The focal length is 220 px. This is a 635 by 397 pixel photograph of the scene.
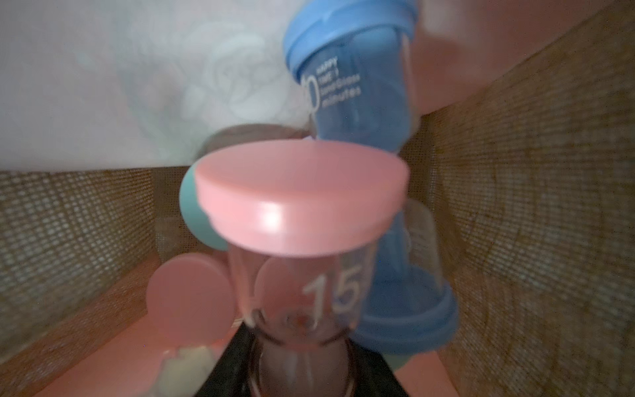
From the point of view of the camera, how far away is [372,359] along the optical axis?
0.068 meters

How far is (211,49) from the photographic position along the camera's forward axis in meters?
0.059

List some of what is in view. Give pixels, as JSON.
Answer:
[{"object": "teal cap", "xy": [192, 220]}]

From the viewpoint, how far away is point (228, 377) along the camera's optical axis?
6.3 centimetres

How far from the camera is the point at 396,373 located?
146 millimetres

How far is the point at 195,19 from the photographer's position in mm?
52

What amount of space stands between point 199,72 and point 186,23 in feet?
0.041

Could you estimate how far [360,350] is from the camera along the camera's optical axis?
0.238 feet

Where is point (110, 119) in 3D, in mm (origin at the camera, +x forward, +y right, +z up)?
(67, -59, 22)

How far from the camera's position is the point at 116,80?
0.059m

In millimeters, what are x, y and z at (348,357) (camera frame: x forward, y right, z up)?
(78, 14, -52)

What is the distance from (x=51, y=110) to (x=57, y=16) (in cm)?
2.6

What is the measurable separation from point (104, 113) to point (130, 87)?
1.3 centimetres

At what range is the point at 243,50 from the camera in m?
0.062
